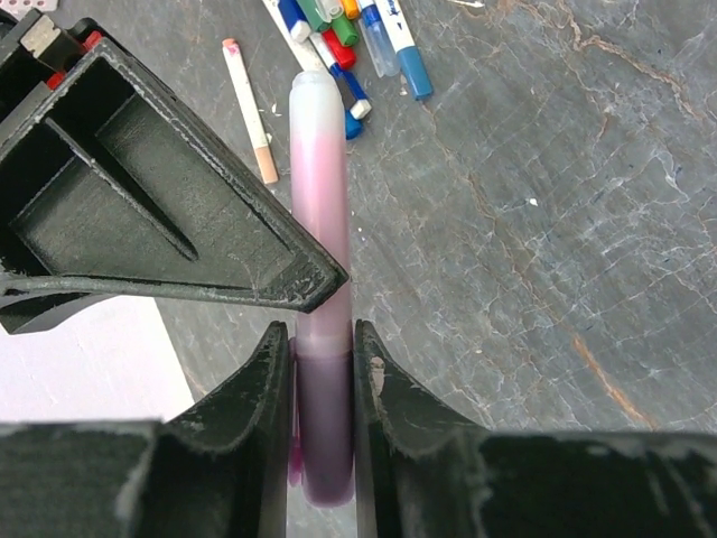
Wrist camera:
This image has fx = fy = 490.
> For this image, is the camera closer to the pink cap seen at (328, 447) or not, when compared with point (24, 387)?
Yep.
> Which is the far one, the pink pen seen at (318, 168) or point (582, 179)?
Point (582, 179).
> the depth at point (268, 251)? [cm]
Roughly 12.2 centimeters.
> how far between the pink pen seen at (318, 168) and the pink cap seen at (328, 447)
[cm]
Roughly 7.1 centimeters.
